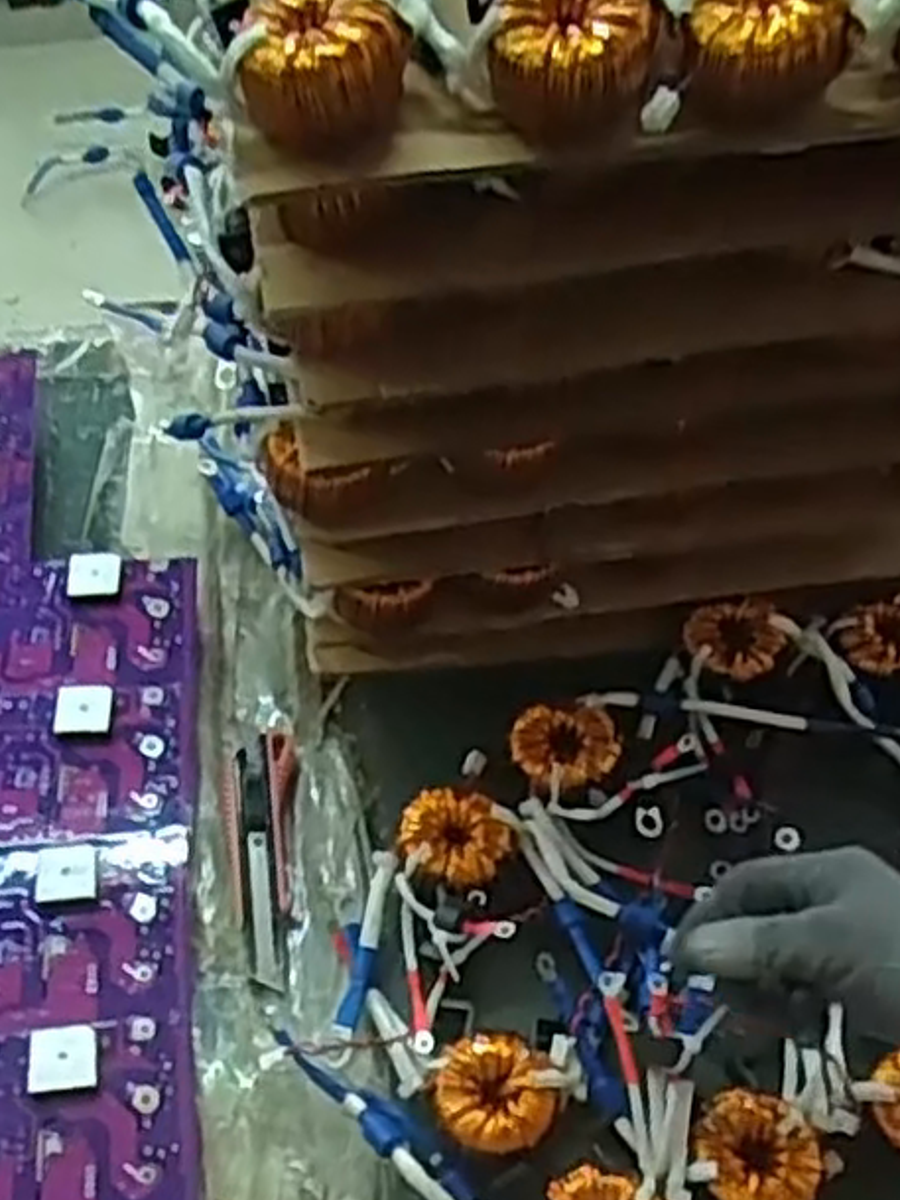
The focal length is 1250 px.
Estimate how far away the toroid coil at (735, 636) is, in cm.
72.4
